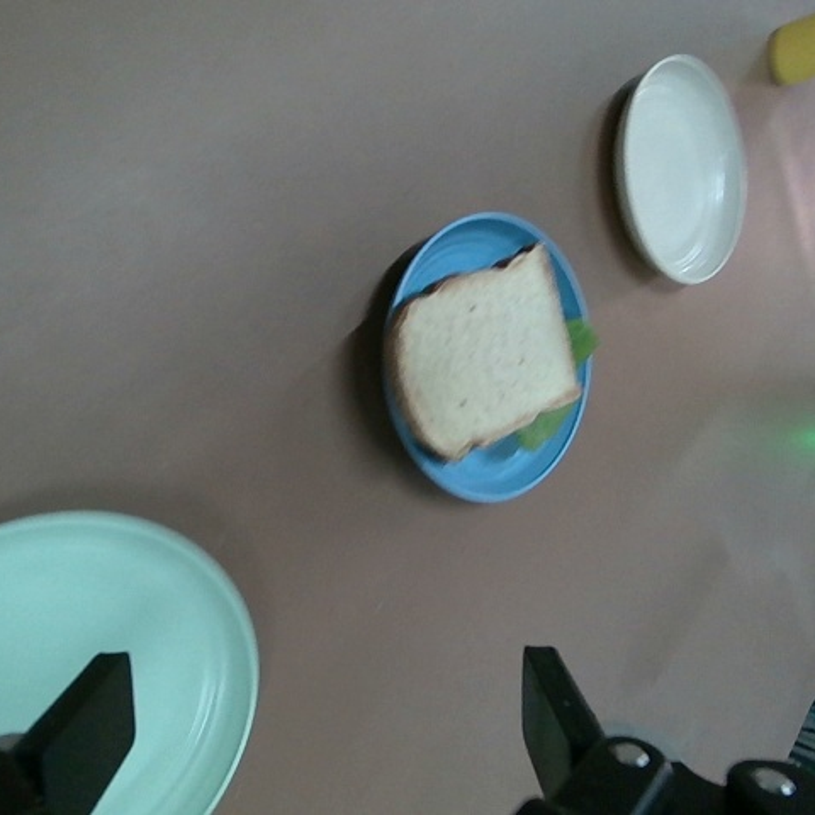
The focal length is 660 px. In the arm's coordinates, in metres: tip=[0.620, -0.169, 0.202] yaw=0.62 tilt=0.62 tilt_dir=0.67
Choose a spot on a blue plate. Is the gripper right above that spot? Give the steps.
Blue plate: at (501, 471)
Where the gripper would land: (129, 528)
Error right in the picture ≈ 0.272 m
Error up in the picture ≈ 0.000 m
Picture right, in the arm's axes = (cos(yaw), sin(yaw)) = (cos(0.62), sin(0.62)) = (0.814, 0.581)
Picture up, in the arm's axes = (-sin(yaw), cos(yaw)) = (-0.581, 0.814)
Move = error right * picture right + error up * picture up = 0.272 * (0.814, 0.581) + 0.000 * (-0.581, 0.814) = (0.221, 0.158) m
Target = tip + move = (0.620, -0.169) + (0.221, 0.158) = (0.841, -0.011) m
Distance to move = sqrt(0.221^2 + 0.158^2) = 0.272 m
Lined up (within 0.02 m)? 0.272 >= 0.02, so no
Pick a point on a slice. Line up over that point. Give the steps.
Slice: at (479, 355)
Where the gripper would land: (129, 528)
Error right in the picture ≈ 0.206 m
Error up in the picture ≈ 0.082 m
Picture right, in the arm's axes = (cos(yaw), sin(yaw)) = (cos(0.62), sin(0.62)) = (0.814, 0.581)
Picture up, in the arm's axes = (-sin(yaw), cos(yaw)) = (-0.581, 0.814)
Move = error right * picture right + error up * picture up = 0.206 * (0.814, 0.581) + 0.082 * (-0.581, 0.814) = (0.120, 0.186) m
Target = tip + move = (0.620, -0.169) + (0.120, 0.186) = (0.740, 0.017) m
Distance to move = sqrt(0.120^2 + 0.186^2) = 0.221 m
Lined up to begin with (within 0.02 m)? 0.221 >= 0.02, so no
